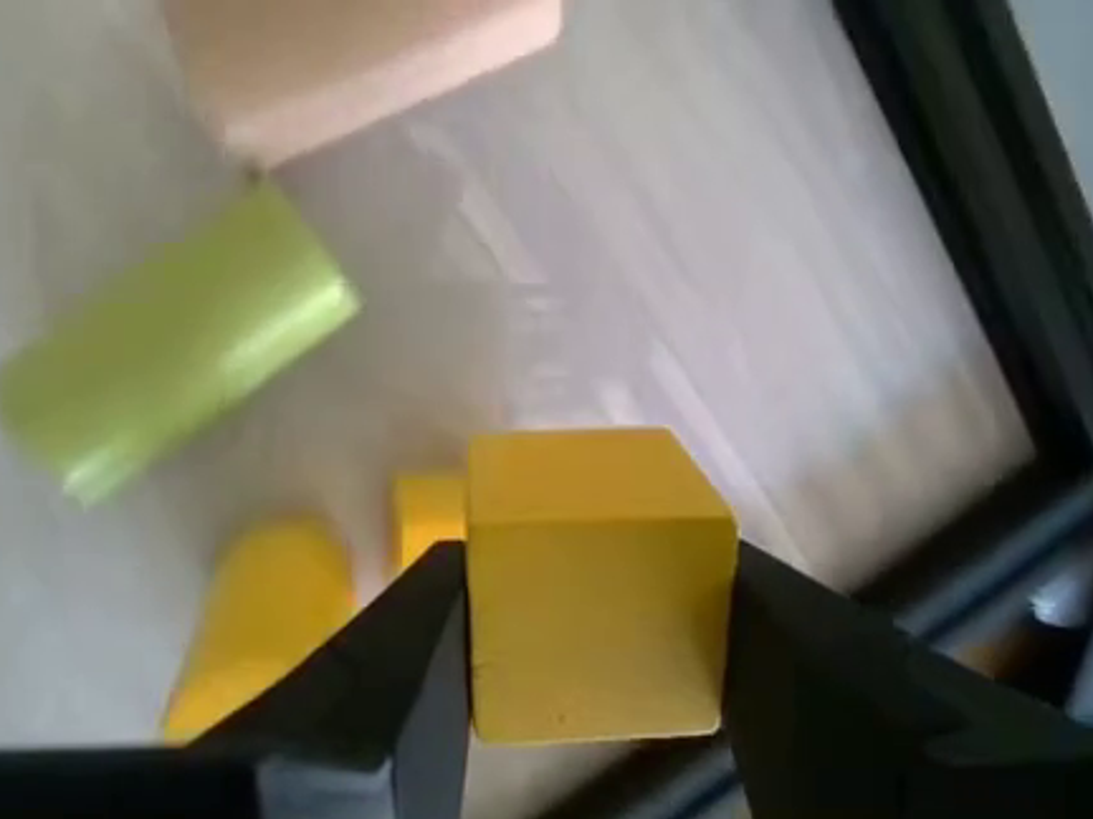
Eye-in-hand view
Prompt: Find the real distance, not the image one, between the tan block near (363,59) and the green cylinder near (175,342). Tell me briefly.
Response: 5.7 centimeters or so.

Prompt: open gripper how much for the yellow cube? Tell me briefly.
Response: Looks like 2.9 centimeters.

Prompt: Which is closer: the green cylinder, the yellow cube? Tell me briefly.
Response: Should be the yellow cube.

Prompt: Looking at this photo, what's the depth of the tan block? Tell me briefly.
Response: It's 13.5 centimeters away.

